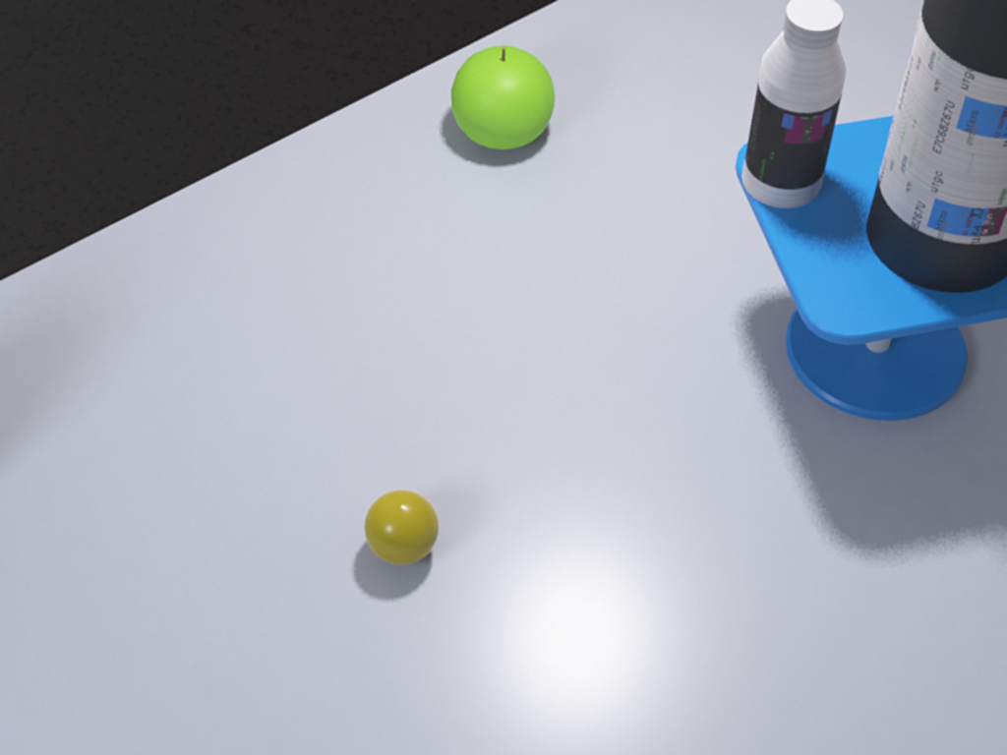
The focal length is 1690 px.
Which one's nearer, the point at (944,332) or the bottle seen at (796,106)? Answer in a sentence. In this photo, of the point at (944,332) and the bottle seen at (796,106), the one closer to the camera is the bottle seen at (796,106).
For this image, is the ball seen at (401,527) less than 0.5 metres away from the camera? No
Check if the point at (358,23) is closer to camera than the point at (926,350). No
